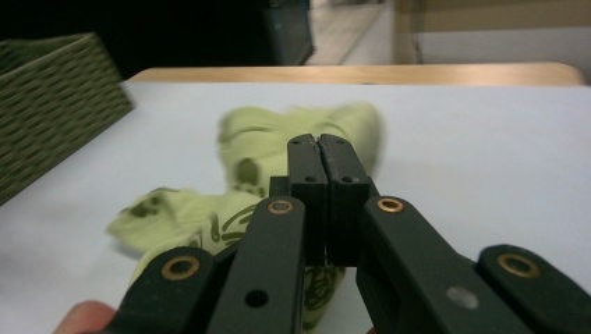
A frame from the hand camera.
The camera is separated from point (555,25) by 118.6 centimeters.
The z-distance from the camera to point (488,121) is 30.4 centimeters.
In this image, the depth of point (389,21) is roughly 255.5 centimeters.
The range from the camera to point (251,32) is 148.6 centimeters.
The Euclidean distance from point (367,92) to point (251,32) measures 126.6 centimeters.
In terms of distance to the camera, between point (367,92) and point (576,25) the larger belongs to point (576,25).
